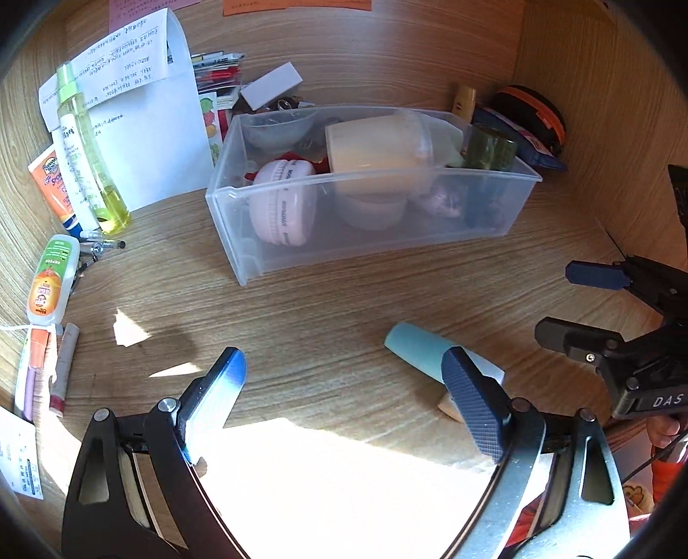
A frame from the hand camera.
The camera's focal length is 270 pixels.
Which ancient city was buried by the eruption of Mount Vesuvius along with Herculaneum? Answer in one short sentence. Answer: Pompeii was buried by the eruption in AD 79.
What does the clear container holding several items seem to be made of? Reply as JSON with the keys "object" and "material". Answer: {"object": "clear container", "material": "plastic"}
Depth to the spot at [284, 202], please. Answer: approx. 0.14 m
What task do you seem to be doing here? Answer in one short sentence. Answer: I seem to be reaching for a light blue tube, perhaps to pick it up and tidy it away.
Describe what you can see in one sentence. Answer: Gripper fingers are open over a sunlit wooden surface with a light blue tube, a clear bin of containers, bottles, papers and pens, and another black gripper at the right.
